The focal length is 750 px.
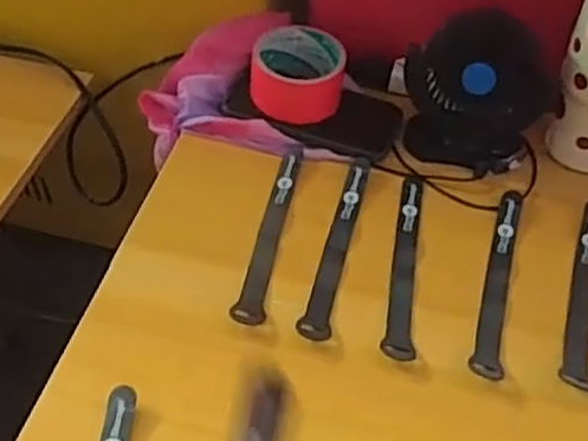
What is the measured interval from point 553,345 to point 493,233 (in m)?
0.116

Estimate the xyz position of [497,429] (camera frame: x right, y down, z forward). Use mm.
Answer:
(142, 147, 517)

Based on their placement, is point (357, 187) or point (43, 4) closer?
point (357, 187)

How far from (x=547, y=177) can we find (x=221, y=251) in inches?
12.12

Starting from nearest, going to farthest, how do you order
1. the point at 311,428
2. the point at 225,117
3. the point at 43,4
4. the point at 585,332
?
the point at 311,428
the point at 585,332
the point at 225,117
the point at 43,4

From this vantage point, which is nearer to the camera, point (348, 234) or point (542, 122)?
point (348, 234)

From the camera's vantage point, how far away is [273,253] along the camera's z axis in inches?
24.51

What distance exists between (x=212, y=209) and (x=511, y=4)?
1.103 feet

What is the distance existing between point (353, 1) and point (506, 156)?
21.5cm

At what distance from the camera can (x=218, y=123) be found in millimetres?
702

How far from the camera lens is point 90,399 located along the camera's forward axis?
1.727ft

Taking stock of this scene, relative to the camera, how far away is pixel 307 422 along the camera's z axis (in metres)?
0.523

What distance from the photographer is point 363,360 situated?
21.86 inches

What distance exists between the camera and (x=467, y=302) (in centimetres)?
59.4

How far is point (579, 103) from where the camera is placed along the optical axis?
25.25 inches

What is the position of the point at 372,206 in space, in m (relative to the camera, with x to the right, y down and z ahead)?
(0.069, -0.013, 0.659)

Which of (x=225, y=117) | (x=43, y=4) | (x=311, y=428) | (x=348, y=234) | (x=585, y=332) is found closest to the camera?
(x=311, y=428)

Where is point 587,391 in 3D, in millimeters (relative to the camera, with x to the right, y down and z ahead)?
(214, 125, 536)

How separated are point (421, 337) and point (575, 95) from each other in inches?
10.11

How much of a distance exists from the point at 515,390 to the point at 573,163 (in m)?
0.248

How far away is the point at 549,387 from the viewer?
53.9 centimetres

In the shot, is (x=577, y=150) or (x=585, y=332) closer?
(x=585, y=332)

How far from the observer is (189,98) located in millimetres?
734
